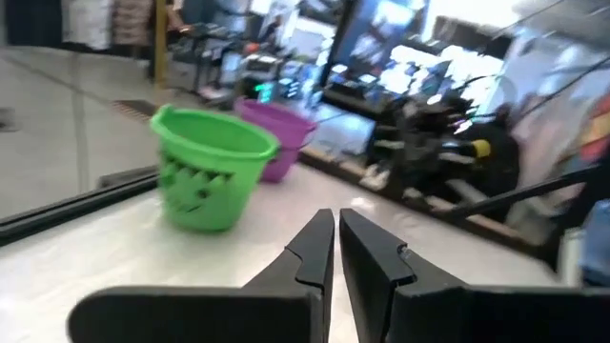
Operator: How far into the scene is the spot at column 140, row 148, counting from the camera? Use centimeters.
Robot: 264.9 cm
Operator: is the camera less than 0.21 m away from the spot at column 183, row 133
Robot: no
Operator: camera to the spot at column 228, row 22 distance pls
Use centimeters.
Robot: 446.1 cm
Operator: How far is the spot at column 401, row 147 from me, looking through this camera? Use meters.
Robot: 0.587 m
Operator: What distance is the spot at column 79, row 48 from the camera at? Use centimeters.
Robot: 441.3 cm
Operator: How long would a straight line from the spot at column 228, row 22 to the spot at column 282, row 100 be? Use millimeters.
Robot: 1358 mm
